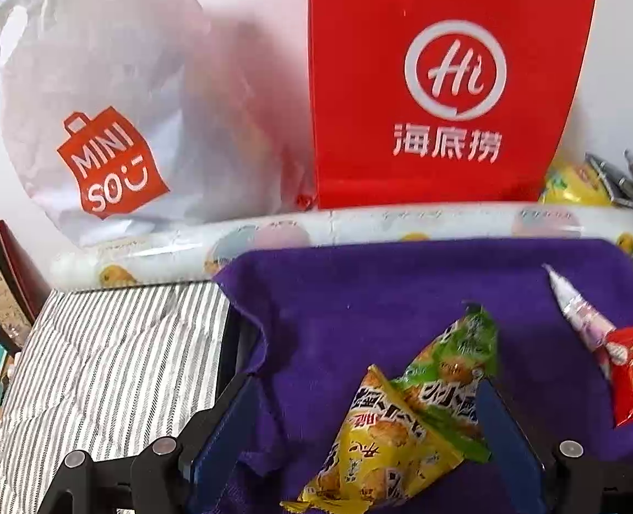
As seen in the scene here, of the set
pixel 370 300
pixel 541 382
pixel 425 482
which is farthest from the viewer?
pixel 370 300

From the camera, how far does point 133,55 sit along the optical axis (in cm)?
17.3

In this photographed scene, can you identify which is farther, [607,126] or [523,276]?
[607,126]

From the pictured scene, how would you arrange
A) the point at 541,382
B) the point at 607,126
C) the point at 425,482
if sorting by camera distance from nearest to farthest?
the point at 425,482 → the point at 541,382 → the point at 607,126

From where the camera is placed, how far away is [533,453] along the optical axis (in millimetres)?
58

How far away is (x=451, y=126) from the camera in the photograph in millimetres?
252

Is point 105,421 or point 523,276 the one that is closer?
point 105,421

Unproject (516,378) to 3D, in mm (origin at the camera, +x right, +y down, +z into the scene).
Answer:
(127, 77, 180)

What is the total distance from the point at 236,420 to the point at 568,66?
0.331 meters

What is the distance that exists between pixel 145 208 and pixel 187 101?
0.095 meters

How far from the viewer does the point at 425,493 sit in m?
0.136

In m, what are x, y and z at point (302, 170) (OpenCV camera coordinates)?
(-0.017, -0.093, 0.360)

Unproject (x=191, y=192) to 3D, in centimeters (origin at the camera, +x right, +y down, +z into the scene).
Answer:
(-10.0, -5.2, 25.4)

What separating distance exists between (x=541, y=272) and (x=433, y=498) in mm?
206

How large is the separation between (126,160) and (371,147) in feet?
0.654

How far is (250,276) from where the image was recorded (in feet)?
0.758

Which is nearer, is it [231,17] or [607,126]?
[231,17]

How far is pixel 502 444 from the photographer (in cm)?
7.5

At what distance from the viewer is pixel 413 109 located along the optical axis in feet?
0.809

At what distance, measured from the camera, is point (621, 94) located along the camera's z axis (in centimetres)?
28.9

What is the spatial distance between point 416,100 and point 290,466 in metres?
0.267

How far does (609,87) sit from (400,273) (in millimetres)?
414

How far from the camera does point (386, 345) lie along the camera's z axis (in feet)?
0.694
